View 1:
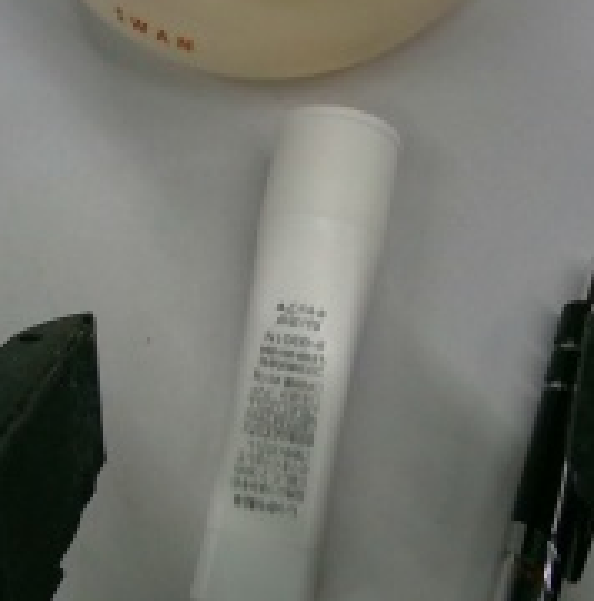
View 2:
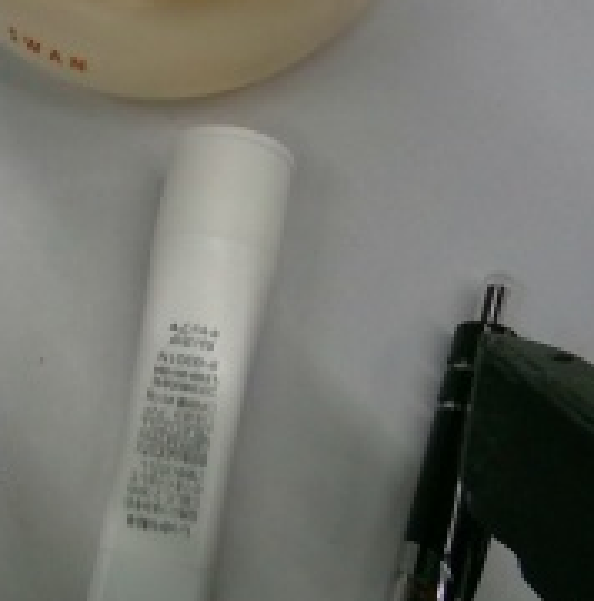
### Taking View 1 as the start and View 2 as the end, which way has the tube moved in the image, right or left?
left

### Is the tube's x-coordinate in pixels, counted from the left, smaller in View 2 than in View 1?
yes

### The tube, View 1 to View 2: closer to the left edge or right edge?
left edge

